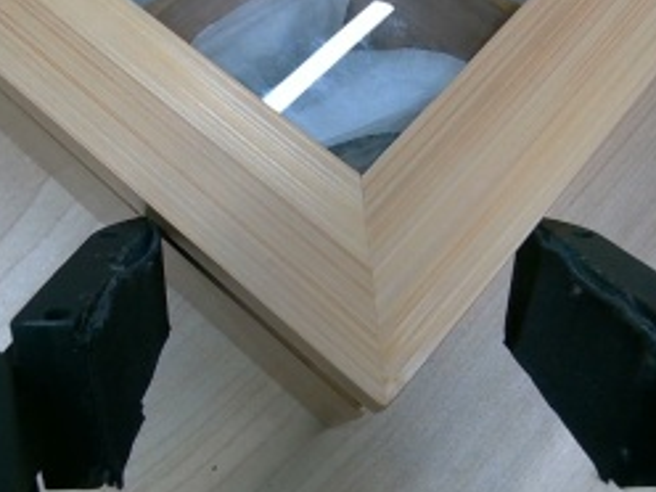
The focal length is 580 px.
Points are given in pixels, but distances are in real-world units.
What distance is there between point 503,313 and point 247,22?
0.11 metres

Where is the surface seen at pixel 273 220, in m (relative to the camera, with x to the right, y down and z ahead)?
(-0.009, -0.004, 0.096)

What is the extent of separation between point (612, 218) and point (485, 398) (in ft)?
0.24

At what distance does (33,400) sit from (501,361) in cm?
13.1

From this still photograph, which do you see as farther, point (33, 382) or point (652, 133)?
point (652, 133)

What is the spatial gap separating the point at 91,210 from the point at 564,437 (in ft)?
0.50

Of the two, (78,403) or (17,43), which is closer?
(78,403)

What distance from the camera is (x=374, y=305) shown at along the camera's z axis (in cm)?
9.3

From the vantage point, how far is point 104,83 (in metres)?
0.10

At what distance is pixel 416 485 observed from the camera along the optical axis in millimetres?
155

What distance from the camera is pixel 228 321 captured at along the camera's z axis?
14.2cm

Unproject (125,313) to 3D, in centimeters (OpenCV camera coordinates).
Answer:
(-2.9, 1.0, 8.1)

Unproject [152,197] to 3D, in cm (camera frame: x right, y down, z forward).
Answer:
(-2.9, -0.8, 9.5)

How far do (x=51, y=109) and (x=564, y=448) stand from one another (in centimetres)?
15.3

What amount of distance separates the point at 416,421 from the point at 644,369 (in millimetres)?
94

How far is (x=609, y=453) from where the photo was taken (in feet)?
0.27

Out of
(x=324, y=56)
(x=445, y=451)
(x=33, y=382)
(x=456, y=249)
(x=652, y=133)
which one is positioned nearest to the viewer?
(x=33, y=382)

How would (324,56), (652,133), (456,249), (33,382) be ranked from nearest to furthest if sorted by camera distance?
1. (33,382)
2. (456,249)
3. (324,56)
4. (652,133)

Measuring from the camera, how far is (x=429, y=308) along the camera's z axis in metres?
0.09

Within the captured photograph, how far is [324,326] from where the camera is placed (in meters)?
0.09

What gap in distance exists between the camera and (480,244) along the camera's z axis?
0.10 meters

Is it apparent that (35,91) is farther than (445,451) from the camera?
No

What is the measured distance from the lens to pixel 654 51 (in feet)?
0.37
